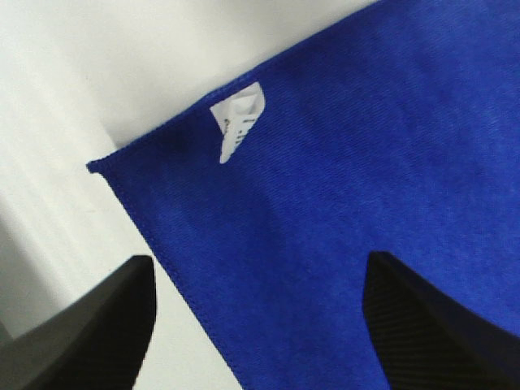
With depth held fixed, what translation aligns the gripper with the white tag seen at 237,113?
0.008m left and 0.035m up
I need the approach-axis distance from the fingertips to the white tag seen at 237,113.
~0.082m
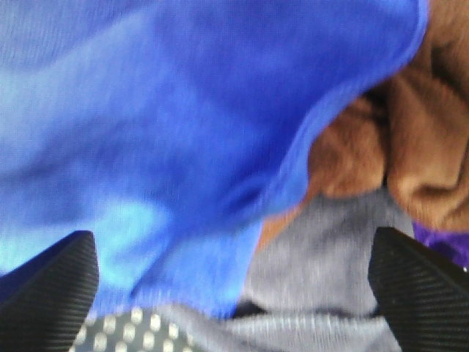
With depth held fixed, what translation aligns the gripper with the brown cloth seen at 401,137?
0.064m right and 0.032m up
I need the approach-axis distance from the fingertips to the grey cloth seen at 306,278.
~0.025m
